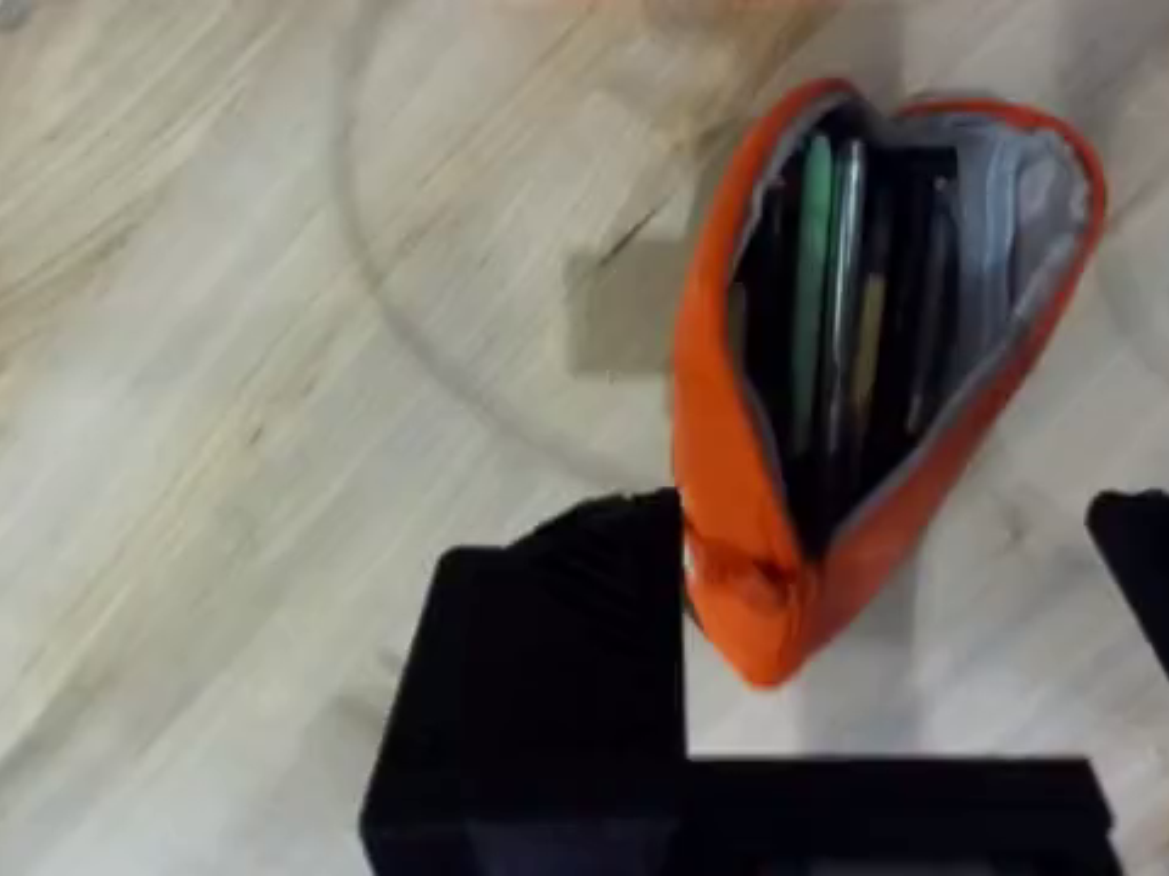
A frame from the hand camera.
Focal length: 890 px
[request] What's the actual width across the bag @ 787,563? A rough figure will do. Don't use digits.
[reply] eleven centimetres
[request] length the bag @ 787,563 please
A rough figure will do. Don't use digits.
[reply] twenty-one centimetres
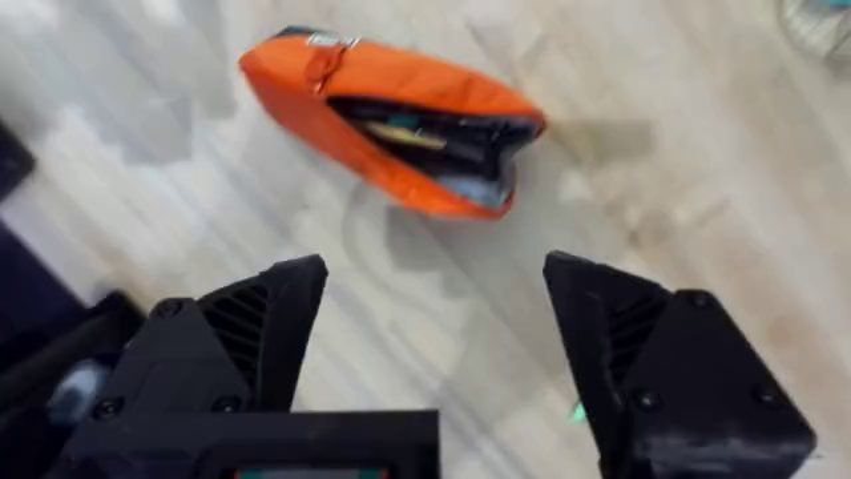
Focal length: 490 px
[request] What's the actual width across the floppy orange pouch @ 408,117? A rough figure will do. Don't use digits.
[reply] ten centimetres
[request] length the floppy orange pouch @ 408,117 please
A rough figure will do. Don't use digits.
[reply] twenty-two centimetres
